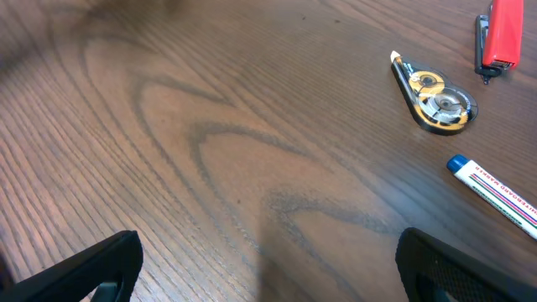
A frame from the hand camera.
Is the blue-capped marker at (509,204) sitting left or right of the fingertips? Right!
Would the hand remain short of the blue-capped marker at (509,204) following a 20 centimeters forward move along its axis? nope
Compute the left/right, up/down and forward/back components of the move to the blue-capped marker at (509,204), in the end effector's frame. 16.0 centimeters right / 3.5 centimeters down / 7.6 centimeters forward
